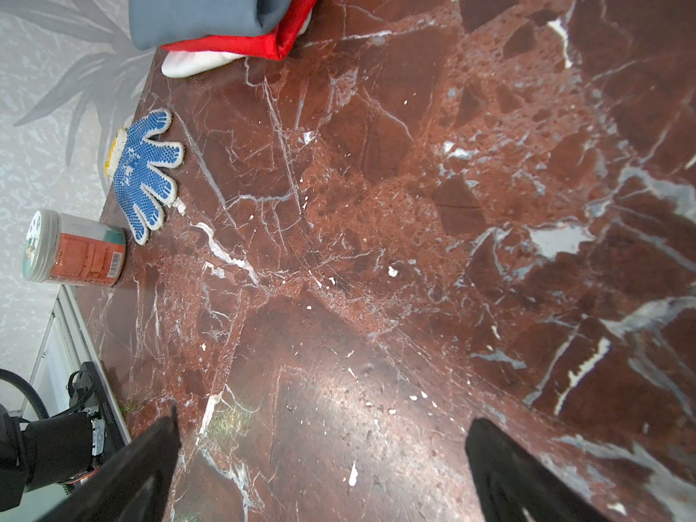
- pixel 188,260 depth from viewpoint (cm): 29.0
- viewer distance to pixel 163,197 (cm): 32.2
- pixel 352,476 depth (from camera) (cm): 17.2
